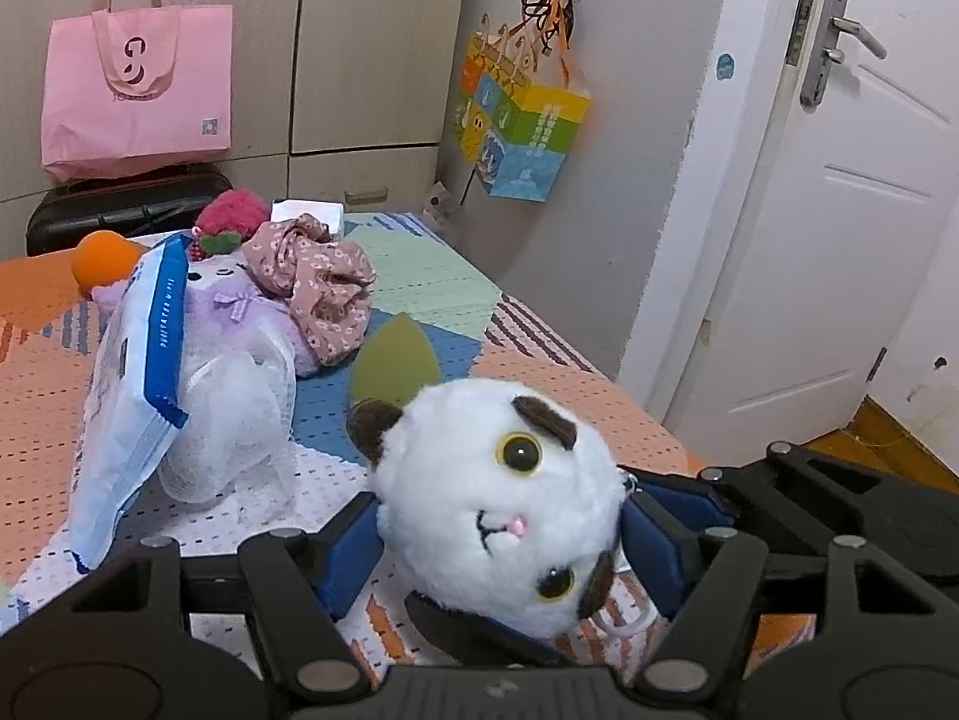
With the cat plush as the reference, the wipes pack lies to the left in the picture.
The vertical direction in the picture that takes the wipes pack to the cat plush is down.
